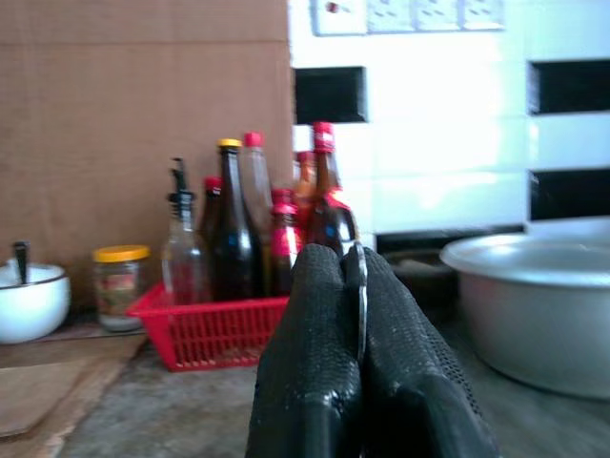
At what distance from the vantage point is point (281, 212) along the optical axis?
47.2cm

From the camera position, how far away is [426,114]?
2.220ft

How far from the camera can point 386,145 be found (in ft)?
2.216

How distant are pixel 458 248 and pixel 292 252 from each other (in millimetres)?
207

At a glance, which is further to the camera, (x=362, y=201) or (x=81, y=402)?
(x=362, y=201)

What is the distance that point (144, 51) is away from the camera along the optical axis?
621mm

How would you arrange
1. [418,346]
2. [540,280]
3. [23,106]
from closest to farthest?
[418,346] → [540,280] → [23,106]

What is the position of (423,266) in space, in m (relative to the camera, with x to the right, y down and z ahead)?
(0.178, 0.064, 0.579)

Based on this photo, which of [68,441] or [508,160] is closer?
[68,441]

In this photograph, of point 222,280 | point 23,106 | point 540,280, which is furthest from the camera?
point 23,106

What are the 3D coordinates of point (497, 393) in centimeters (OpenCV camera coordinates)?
(18.5, 16.3, 37.0)

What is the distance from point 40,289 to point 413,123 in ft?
2.084

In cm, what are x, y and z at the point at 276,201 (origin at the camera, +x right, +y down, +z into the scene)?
(-3.6, -2.9, 50.4)

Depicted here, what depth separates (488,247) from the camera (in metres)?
0.496

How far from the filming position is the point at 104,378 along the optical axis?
16.81 inches

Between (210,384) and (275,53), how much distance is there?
50.8 centimetres

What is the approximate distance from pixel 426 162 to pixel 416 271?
22.3 cm

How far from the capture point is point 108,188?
2.079 ft

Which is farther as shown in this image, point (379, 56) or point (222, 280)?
point (379, 56)

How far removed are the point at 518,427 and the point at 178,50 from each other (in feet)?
2.179

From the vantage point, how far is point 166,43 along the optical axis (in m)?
0.623

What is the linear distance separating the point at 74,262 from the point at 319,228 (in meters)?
0.438

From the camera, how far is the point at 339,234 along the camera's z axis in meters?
0.465
